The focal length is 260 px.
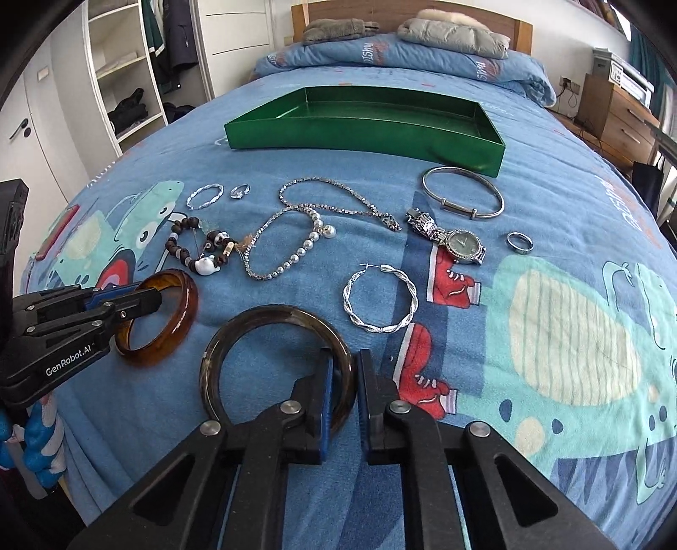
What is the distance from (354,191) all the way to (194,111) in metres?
0.815

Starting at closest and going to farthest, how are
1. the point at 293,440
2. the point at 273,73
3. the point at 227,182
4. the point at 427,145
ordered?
the point at 293,440 < the point at 427,145 < the point at 227,182 < the point at 273,73

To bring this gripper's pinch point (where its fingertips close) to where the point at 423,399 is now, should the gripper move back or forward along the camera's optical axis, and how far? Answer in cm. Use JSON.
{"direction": "back", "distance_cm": 2.5}

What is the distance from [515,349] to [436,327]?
4.6 cm

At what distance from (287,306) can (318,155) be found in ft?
0.561

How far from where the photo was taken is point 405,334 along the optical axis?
4.82 inches

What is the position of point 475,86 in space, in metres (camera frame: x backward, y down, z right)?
(-0.672, -0.765, 0.495)

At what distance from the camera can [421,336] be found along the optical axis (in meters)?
0.121

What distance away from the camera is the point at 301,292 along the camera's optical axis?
14.1cm

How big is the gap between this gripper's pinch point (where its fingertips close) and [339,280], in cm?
4.3

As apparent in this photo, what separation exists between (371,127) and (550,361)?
22.8 centimetres

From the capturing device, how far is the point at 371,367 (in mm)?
102

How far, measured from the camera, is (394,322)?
0.126 m

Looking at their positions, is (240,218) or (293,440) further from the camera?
(240,218)

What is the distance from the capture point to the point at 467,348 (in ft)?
0.380

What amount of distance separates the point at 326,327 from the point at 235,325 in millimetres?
48

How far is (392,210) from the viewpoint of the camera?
0.172 metres

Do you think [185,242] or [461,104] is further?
[461,104]

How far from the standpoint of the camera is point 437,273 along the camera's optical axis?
0.462 ft

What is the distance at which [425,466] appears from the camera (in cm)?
5.1

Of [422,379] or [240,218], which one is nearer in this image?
[422,379]

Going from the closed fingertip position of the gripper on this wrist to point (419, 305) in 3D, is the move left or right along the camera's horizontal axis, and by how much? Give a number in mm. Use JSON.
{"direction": "right", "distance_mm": 37}

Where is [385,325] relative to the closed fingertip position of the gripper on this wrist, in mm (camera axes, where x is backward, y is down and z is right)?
(4, -18, 19)

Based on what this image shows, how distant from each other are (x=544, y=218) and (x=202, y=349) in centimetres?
26.8

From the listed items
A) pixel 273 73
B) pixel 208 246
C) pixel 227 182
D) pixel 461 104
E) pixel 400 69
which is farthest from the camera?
pixel 273 73

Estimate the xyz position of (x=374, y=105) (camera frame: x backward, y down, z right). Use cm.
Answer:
(-33.7, -29.0, 4.7)

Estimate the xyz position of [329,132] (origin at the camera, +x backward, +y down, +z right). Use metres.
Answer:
(-0.219, -0.151, -0.015)
